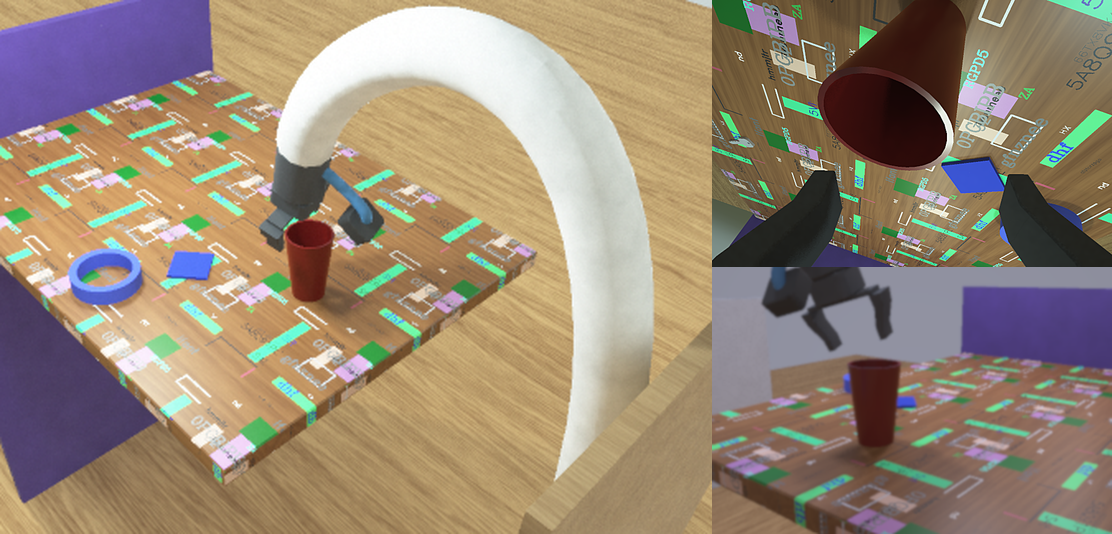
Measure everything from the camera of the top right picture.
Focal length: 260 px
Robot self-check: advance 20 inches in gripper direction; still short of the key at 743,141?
No
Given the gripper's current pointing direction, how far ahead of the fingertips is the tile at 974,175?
5.8 inches
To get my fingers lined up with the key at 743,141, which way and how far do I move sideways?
10.6 inches to the left
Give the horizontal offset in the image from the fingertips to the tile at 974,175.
2.3 inches to the right
